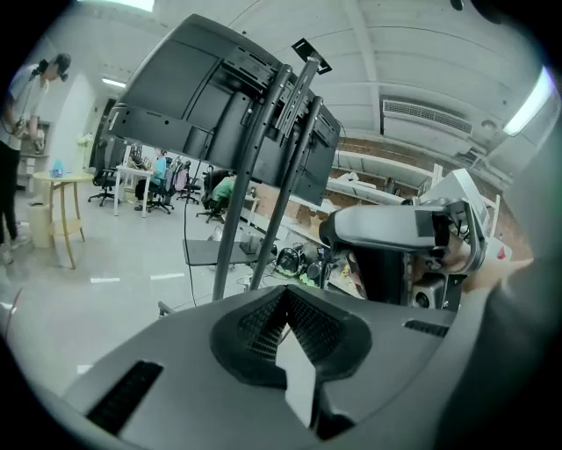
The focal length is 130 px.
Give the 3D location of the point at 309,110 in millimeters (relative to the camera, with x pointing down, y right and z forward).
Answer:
(-542, 126, 523)

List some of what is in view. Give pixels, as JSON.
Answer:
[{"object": "cable", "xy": [187, 252]}]

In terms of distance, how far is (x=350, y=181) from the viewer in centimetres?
167.6

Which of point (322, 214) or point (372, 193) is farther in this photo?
point (322, 214)

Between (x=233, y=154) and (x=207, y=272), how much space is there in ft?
4.21

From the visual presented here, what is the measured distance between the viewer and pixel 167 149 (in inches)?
12.89

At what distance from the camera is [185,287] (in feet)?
3.07

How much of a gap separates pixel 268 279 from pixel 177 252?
115.2cm

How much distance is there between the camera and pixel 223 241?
1.522 ft

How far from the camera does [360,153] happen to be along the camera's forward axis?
208.0 cm

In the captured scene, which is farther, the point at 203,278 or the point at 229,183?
the point at 229,183

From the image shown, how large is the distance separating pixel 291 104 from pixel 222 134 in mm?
331

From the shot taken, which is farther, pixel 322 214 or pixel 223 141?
pixel 322 214

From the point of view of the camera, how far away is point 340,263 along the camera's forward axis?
6.983ft

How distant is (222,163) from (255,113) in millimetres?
250

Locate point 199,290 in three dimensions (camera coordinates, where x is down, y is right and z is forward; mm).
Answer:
(602, -736, 982)

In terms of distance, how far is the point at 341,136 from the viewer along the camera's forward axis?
7.502ft

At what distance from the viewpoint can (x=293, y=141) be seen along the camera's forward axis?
23.62 inches
